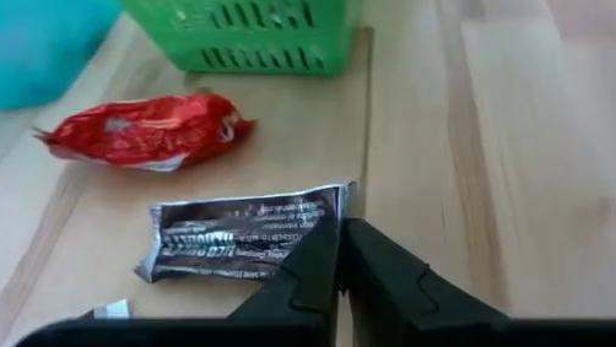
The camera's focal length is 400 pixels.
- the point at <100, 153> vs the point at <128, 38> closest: the point at <100, 153>
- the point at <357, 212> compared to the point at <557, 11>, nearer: the point at <357, 212>
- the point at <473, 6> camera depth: 21 cm
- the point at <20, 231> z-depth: 16 cm
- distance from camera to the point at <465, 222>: 13 cm
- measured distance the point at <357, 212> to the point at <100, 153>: 11 cm
